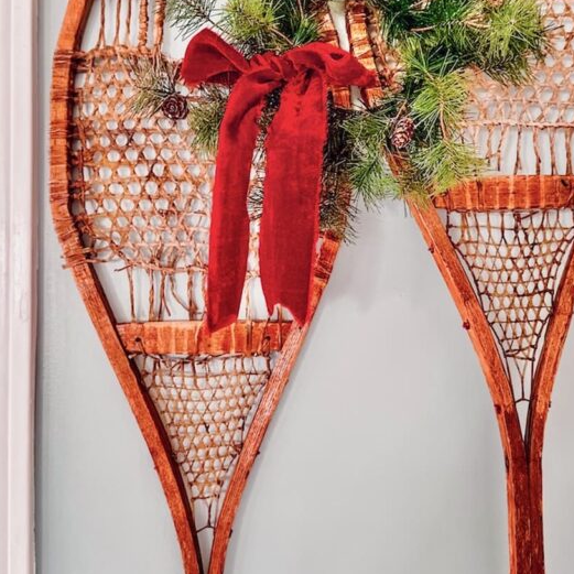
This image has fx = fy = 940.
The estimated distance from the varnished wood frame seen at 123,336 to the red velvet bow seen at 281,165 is 284 mm.
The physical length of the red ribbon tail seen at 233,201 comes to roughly 240 mm.
